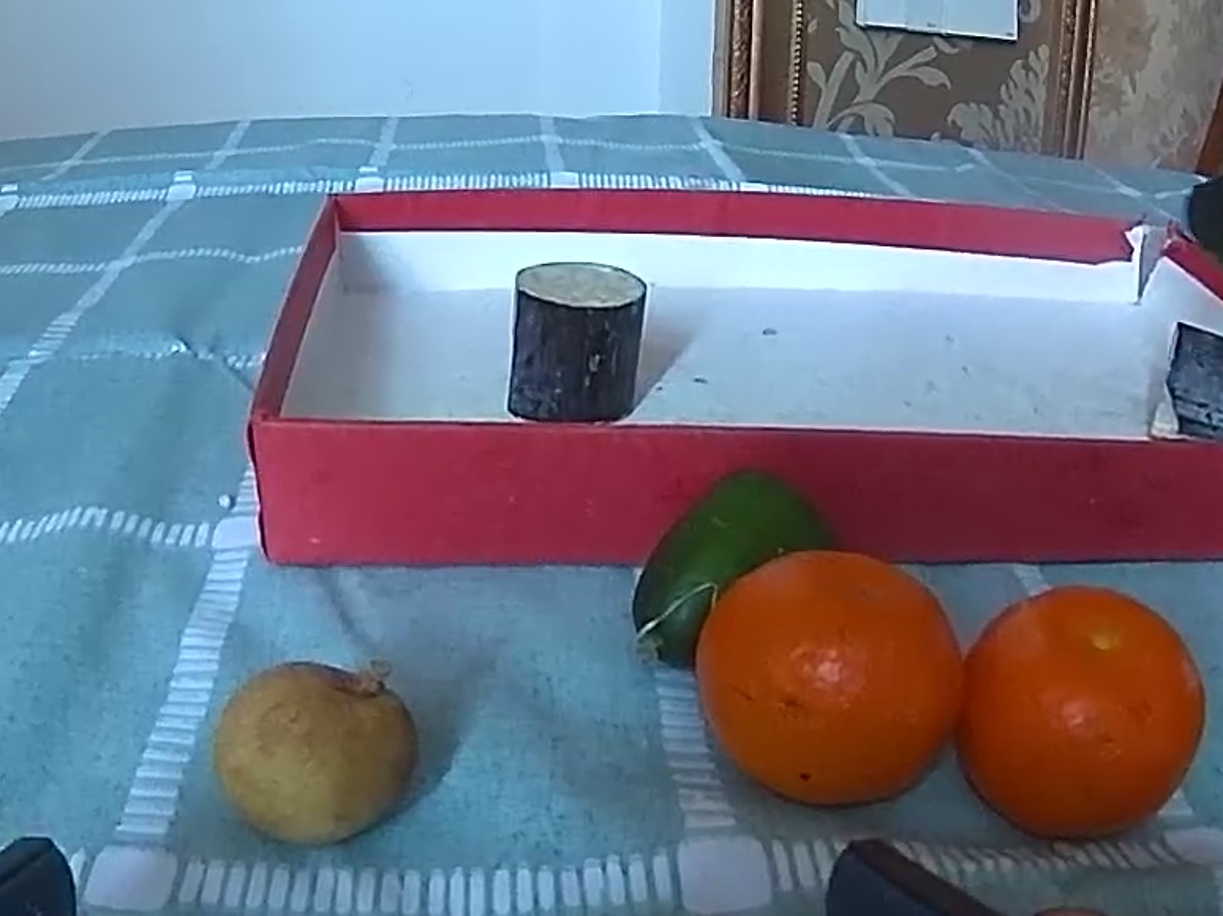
The small tan fruit located at (313, 750): how wide, in cm?
=> The small tan fruit located at (313, 750): about 3.1 cm.
what is distance between the small tan fruit located at (313, 750) and the red box located at (1007, 322)
(Unit: cm)
=> Straight line: 31.5 cm.
Compute the depth of the red box in camera coordinates. (Unit: cm)
=> The red box sits about 37.4 cm away.
What's the distance to the small tan fruit located at (313, 750) from the camera position, in cm?
=> I'd estimate 17.2 cm.
